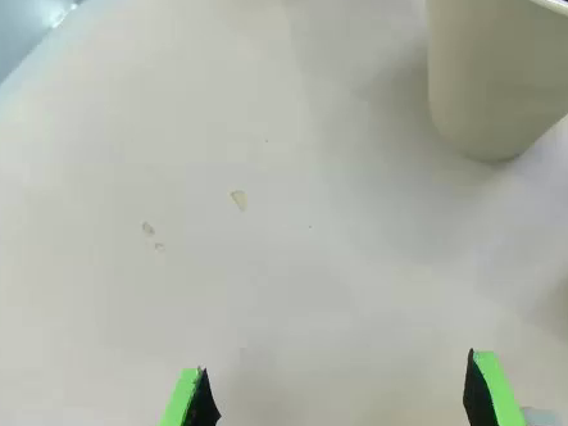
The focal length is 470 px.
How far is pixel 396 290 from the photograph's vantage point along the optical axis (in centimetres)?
23.4

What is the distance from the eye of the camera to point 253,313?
249 mm

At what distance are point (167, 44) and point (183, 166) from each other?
0.293 feet

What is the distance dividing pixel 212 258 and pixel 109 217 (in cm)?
7.6

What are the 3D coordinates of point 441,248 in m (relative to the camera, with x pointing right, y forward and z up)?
(0.082, 0.232, -0.018)

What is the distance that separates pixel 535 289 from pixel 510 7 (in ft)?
0.56

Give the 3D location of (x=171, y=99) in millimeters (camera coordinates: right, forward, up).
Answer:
(-72, 284, 72)

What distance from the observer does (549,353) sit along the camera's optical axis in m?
0.21

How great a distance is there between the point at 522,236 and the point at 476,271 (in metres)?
0.03

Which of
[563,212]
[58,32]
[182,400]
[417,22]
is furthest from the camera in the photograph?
[58,32]

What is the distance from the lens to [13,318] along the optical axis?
0.942 feet

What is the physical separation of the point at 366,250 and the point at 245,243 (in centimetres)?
6.6

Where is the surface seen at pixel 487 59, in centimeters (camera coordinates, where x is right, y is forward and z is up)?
(6.1, 12.5, 4.6)

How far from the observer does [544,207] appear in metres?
0.22

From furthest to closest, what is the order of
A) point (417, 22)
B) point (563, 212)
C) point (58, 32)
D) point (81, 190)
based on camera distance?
point (58, 32) > point (81, 190) > point (417, 22) > point (563, 212)

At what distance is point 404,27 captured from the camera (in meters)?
0.26

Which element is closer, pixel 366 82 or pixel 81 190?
pixel 366 82

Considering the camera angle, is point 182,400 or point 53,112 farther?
point 53,112

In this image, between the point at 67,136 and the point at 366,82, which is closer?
the point at 366,82

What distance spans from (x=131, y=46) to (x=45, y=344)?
21.2 cm

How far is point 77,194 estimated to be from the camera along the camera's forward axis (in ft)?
0.95

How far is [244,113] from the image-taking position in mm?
270

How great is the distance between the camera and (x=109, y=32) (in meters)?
0.31
